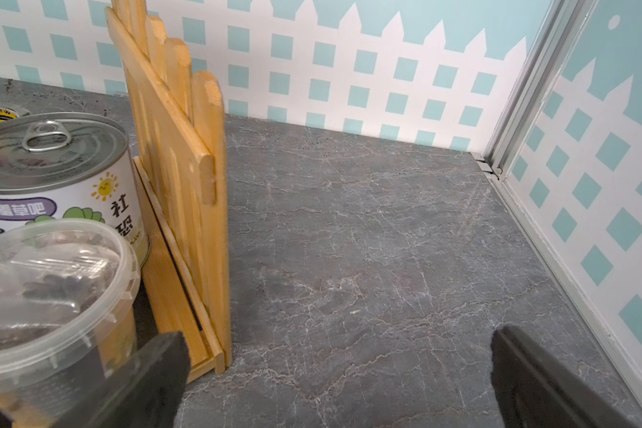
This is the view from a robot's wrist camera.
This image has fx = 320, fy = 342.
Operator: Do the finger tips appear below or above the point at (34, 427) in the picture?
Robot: above
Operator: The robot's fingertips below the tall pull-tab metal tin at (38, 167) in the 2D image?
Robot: yes
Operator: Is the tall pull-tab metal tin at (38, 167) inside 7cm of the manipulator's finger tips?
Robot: no
